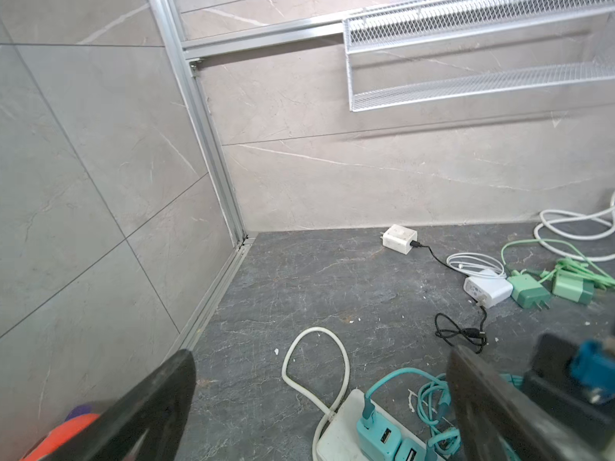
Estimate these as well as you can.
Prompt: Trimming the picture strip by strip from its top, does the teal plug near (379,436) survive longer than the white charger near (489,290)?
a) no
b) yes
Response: b

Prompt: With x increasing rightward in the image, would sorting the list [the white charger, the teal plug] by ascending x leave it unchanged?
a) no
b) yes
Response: a

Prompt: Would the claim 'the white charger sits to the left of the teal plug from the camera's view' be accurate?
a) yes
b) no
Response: b

